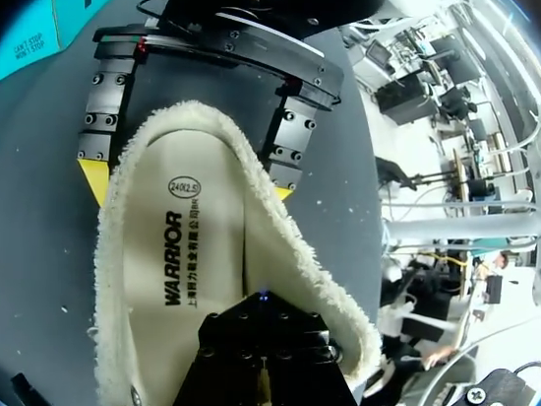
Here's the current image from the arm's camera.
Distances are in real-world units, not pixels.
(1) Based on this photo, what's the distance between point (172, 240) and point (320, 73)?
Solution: ~11.4 centimeters
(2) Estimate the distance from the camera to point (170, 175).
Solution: 9.9 centimeters.
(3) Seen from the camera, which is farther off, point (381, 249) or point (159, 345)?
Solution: I'd go with point (381, 249).
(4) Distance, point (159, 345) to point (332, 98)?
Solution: ~16.3 centimeters
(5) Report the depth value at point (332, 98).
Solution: Approximately 10.0 centimeters.
